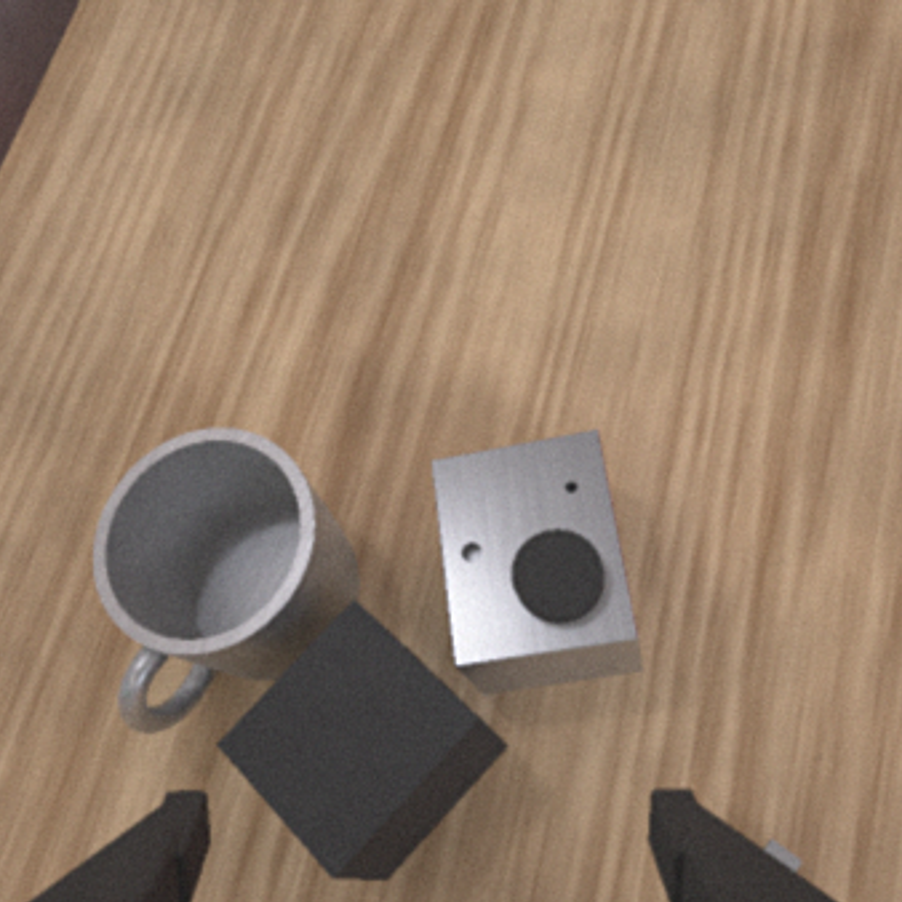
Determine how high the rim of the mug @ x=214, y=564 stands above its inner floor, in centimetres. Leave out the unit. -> 6.5
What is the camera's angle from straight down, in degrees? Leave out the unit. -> 26
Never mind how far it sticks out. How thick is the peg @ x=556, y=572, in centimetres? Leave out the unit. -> 3.0
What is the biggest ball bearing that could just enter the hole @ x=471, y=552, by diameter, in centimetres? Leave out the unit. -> 0.7
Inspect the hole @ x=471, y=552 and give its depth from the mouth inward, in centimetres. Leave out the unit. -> 0.7
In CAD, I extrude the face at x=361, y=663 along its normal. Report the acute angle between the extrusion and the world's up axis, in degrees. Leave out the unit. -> 0
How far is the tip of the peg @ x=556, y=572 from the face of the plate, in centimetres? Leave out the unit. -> 0.8
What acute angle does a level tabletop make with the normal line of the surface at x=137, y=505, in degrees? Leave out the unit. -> 3
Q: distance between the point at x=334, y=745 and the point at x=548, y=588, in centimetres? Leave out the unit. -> 8.5
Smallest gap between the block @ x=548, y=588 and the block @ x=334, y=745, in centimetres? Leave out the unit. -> 0.7
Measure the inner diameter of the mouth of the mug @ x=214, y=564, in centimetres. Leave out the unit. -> 7.4
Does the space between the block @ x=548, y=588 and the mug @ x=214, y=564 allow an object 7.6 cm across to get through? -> no
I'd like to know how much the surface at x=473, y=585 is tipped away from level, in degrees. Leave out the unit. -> 0
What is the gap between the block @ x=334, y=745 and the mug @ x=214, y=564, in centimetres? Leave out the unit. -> 1.5
